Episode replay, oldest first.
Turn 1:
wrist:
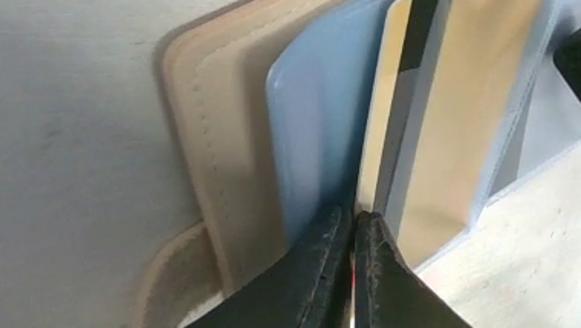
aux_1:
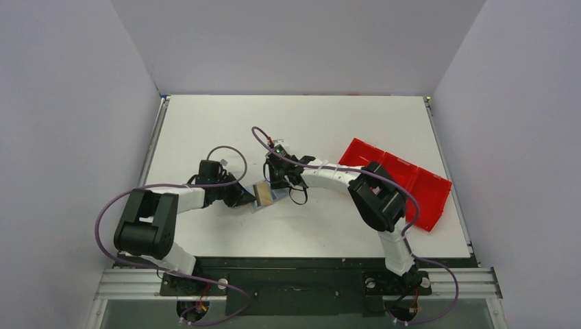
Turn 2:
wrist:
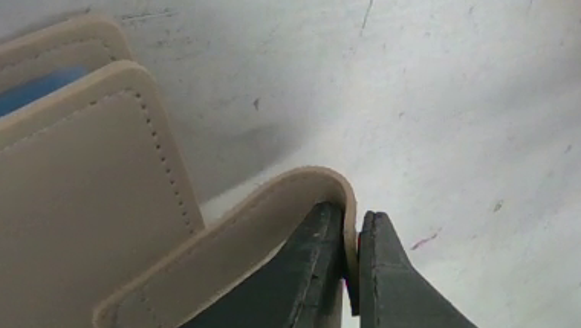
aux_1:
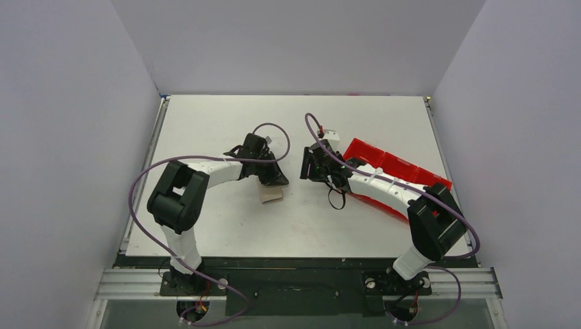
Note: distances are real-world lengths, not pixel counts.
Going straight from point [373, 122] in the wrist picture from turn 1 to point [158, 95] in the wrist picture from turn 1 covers 5.1 cm.
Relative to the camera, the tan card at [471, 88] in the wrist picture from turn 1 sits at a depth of 16.1 cm.
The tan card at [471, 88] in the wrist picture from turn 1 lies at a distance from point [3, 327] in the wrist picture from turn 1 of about 11.2 cm.
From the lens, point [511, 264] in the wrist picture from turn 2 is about 28.8 cm away.
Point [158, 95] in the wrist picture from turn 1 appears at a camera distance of 10.7 cm.
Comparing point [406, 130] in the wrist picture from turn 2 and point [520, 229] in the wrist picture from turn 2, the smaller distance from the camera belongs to point [406, 130] in the wrist picture from turn 2.
